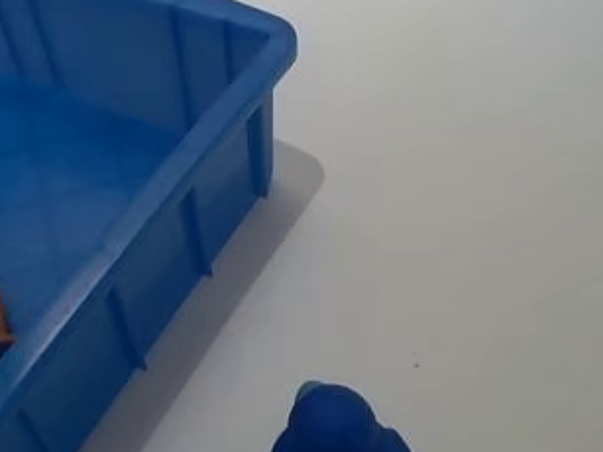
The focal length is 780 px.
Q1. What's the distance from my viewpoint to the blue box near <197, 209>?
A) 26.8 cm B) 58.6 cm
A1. A)

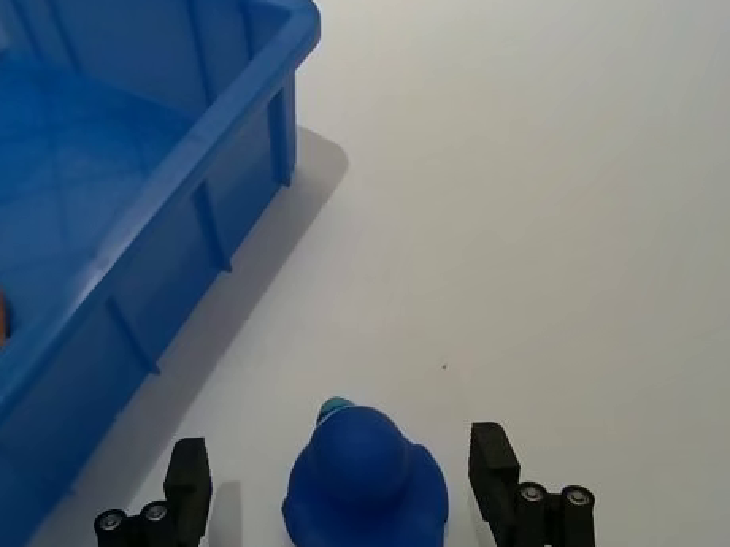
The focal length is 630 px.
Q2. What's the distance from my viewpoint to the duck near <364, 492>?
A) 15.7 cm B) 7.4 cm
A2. A)

